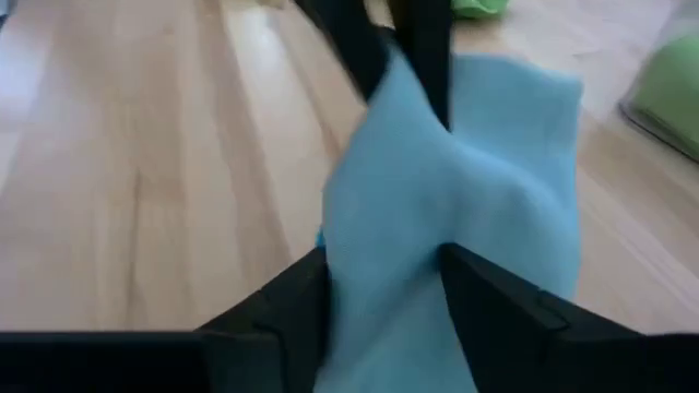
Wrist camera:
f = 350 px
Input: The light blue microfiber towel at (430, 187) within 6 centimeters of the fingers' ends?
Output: yes
